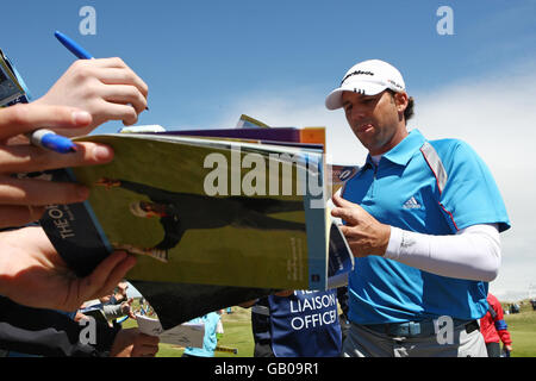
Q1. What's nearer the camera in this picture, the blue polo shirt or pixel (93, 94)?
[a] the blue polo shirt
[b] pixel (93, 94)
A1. [b]

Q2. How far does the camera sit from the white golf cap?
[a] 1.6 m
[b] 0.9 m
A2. [a]

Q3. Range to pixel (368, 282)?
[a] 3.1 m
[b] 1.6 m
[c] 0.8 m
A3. [b]

